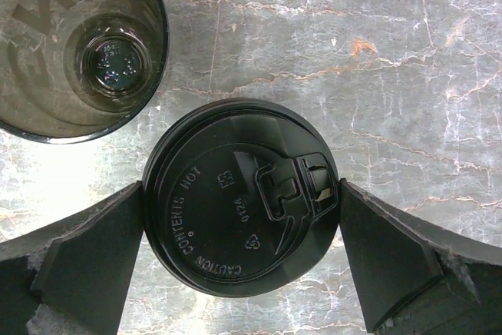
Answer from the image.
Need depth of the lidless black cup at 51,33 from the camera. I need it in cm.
18.8 cm.

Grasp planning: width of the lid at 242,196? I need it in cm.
8.1 cm.

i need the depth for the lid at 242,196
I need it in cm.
13.7 cm.

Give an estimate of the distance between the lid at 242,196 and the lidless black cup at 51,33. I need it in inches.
5.9 in.

